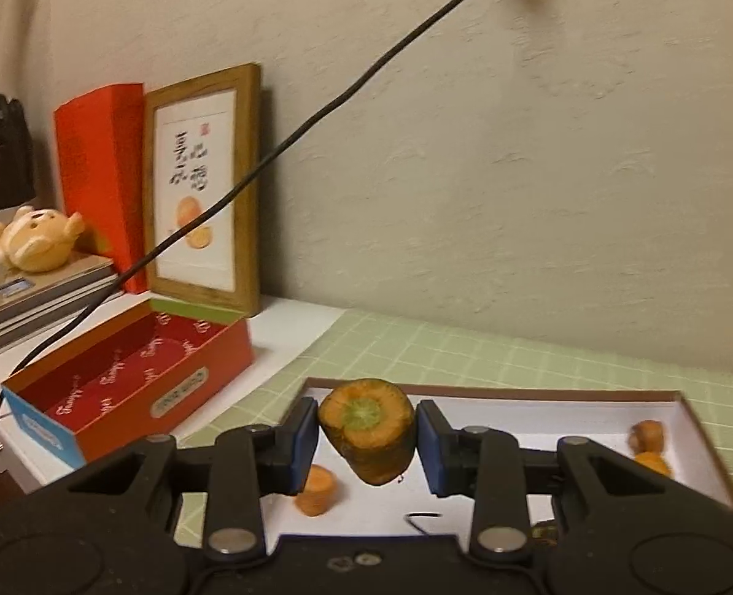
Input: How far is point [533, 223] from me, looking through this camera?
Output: ~496 mm.
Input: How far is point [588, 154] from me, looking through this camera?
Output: ~438 mm.
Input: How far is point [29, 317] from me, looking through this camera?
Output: ~594 mm.
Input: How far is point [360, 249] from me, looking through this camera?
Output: ~619 mm.
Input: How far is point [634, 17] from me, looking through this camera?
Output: ~352 mm.
